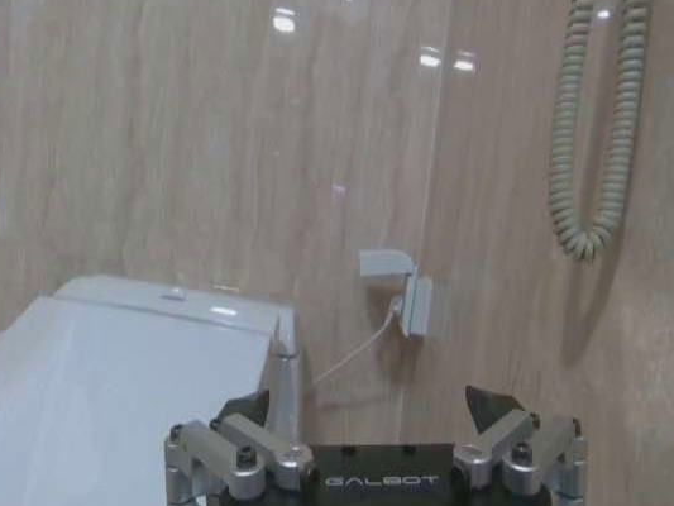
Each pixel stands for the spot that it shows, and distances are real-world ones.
the point at (273, 114) distance from the point at (307, 18) - 190 mm.
camera depth of the point at (273, 114) - 946 mm.
estimated depth of the point at (256, 407) - 179 mm.
estimated depth of the point at (400, 268) - 816 mm.
the point at (76, 299) camera range - 667 mm.
lens-to-point at (393, 402) distance - 956 mm.
depth reading for the point at (307, 18) - 967 mm.
straight-line distance the point at (400, 268) to the point at (110, 120) - 683 mm.
